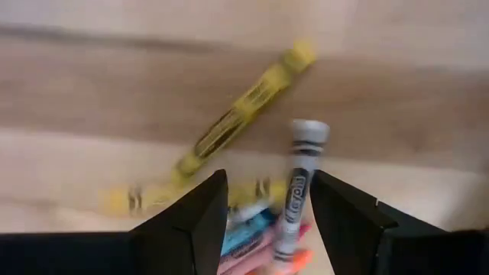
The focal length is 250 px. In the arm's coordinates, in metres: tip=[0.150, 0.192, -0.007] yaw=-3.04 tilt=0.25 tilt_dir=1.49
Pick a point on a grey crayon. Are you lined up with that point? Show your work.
Grey crayon: pixel (297, 187)
Going straight down, the gripper lands at: (272, 170)
Error right in the picture ≈ 0.012 m
Error up in the picture ≈ -0.005 m
Picture right, in the arm's axes = (cos(yaw), sin(yaw)) = (cos(-3.04), sin(-3.04)) = (-0.995, -0.101)
Picture up, in the arm's axes = (-sin(yaw), cos(yaw)) = (0.101, -0.995)
Move = error right × picture right + error up × picture up = 0.012 × (-0.995, -0.101) + (-0.005) × (0.101, -0.995) = (-0.012, 0.004) m
Goal = tip + move = (0.150, 0.192) + (-0.012, 0.004) = (0.138, 0.196) m
Distance to move = √((-0.012)² + 0.004²) = 0.013 m
Lined up (within 0.02 m)? 0.013 < 0.02, so yes
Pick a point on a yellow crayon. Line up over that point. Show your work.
Yellow crayon: pixel (243, 108)
Going straight down, the gripper lands at: (272, 170)
Error right in the picture ≈ -0.013 m
Error up in the picture ≈ 0.033 m
Picture right, in the arm's axes = (cos(yaw), sin(yaw)) = (cos(-3.04), sin(-3.04)) = (-0.995, -0.101)
Picture up, in the arm's axes = (-sin(yaw), cos(yaw)) = (0.101, -0.995)
Move = error right × picture right + error up × picture up = -0.013 × (-0.995, -0.101) + 0.033 × (0.101, -0.995) = (0.016, -0.032) m
Goal = tip + move = (0.150, 0.192) + (0.016, -0.032) = (0.166, 0.160) m
Distance to move = √(0.016² + (-0.032)²) = 0.036 m
Lined up before the move (within 0.02 m)? 0.036 ≥ 0.02, so no
